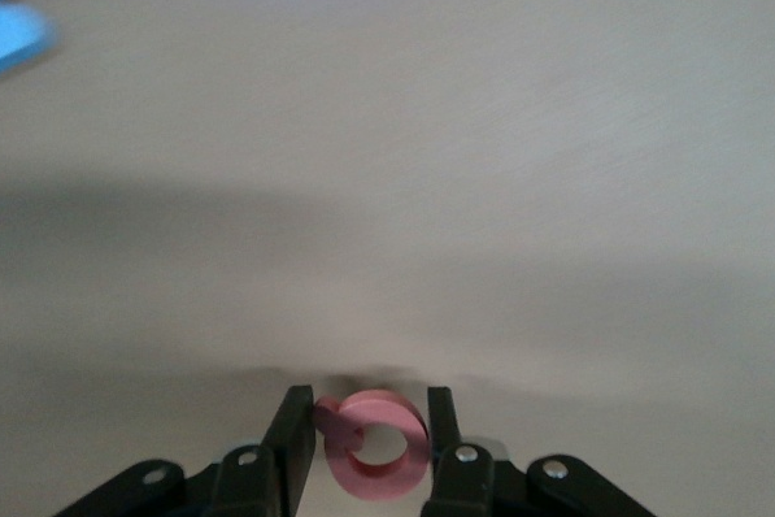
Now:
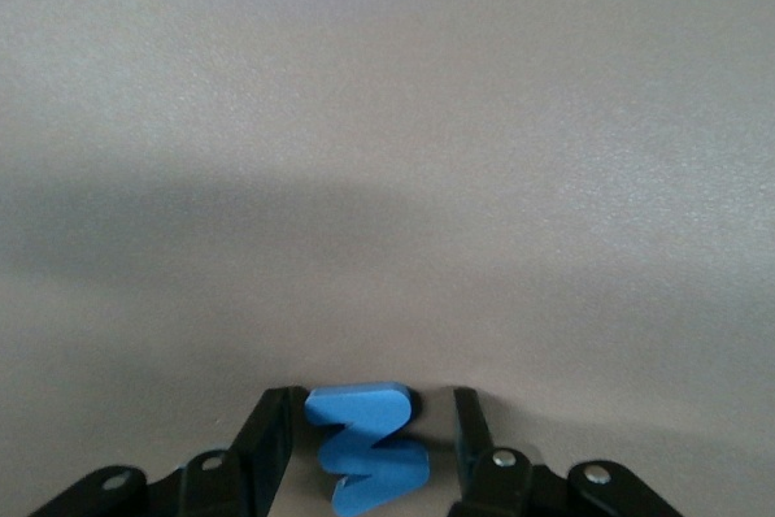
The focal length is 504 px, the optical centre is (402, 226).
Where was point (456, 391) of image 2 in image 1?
on the gripper
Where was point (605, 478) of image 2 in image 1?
on the gripper
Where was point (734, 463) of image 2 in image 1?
[347, 38]
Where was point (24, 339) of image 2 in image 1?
out of view
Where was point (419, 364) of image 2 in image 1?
out of view
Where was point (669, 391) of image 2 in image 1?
out of view
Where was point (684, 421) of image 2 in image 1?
out of view
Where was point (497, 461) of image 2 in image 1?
on the gripper
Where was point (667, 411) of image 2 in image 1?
out of view
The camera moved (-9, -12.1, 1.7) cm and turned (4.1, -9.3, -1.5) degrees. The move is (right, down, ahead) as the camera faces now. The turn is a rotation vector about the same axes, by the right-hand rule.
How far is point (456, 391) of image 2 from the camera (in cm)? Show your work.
Same point in image 1: it moves with the camera, so can't triangulate
Depth by eye ~ 14.9 cm
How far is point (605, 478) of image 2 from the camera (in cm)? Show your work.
Same point in image 1: it moves with the camera, so can't triangulate
Depth by eye ~ 10.2 cm
